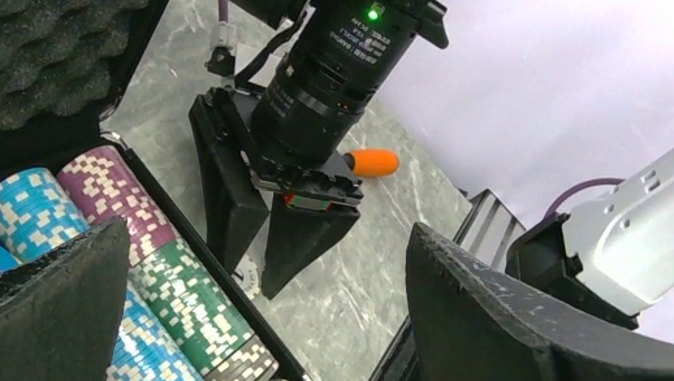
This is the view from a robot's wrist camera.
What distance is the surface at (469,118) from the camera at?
27.3 inches

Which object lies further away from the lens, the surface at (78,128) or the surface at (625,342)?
the surface at (78,128)

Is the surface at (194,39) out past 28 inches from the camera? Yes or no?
no

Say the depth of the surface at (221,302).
11.8 inches

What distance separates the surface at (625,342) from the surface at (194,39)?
18.9 inches

